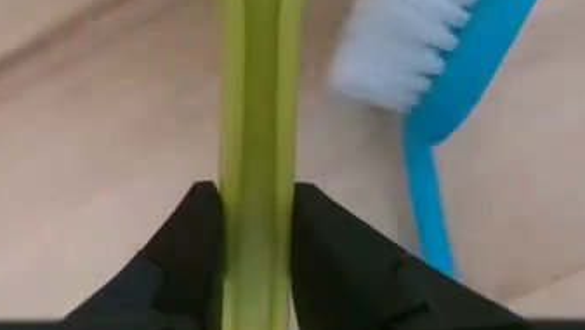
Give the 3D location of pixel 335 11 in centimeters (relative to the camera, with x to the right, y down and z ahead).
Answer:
(1.1, -3.9, 14.4)

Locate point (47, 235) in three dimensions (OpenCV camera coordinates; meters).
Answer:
(-0.071, 0.021, 0.158)

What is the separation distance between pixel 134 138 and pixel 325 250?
0.281 ft

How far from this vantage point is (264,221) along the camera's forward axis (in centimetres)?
10.8

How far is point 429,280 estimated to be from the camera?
2.86 inches

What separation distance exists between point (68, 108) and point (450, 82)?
95 mm

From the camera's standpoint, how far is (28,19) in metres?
0.134

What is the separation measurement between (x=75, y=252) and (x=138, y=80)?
0.185 feet

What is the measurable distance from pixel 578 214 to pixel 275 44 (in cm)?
11.6

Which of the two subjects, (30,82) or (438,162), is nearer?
(30,82)

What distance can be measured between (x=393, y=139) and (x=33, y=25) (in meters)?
0.101

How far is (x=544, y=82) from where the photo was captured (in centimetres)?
16.0

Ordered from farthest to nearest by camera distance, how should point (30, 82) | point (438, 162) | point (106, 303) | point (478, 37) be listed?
1. point (438, 162)
2. point (30, 82)
3. point (478, 37)
4. point (106, 303)

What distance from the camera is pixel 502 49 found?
0.367ft

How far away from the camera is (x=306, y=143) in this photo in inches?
6.22

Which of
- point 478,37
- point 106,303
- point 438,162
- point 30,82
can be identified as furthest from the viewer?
point 438,162

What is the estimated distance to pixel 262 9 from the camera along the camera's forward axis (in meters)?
0.107

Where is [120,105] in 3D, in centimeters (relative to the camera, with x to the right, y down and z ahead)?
(-4.6, -1.6, 14.6)

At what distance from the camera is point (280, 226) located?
10.7cm

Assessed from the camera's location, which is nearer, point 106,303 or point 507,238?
point 106,303

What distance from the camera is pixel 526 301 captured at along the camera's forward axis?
0.188 m

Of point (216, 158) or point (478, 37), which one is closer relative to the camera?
point (478, 37)

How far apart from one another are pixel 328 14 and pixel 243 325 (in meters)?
0.079
